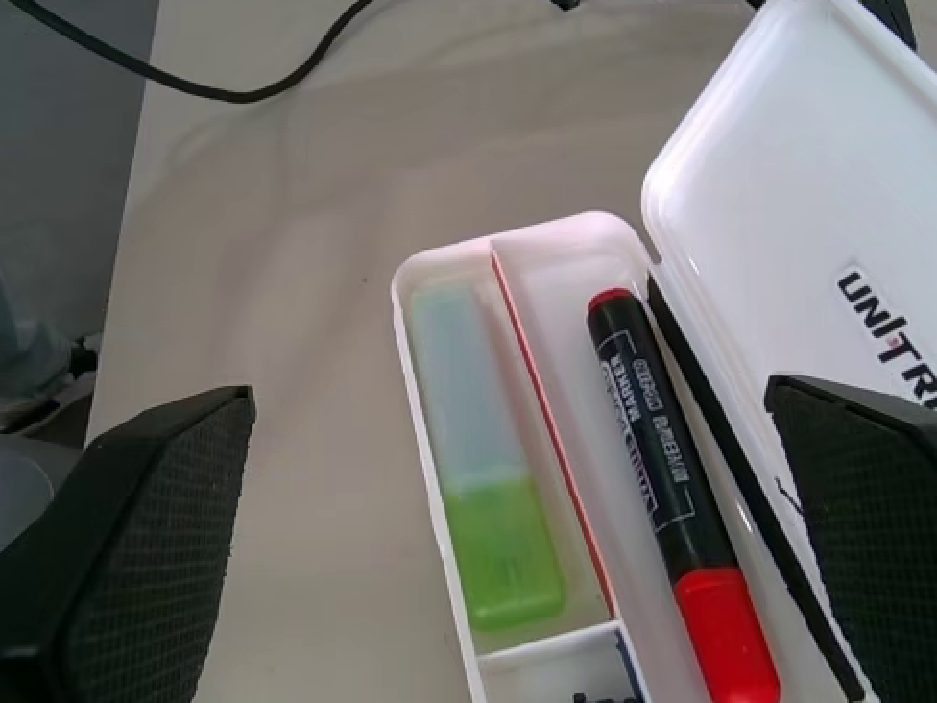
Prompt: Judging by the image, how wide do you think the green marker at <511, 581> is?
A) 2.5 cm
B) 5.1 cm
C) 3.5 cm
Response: A

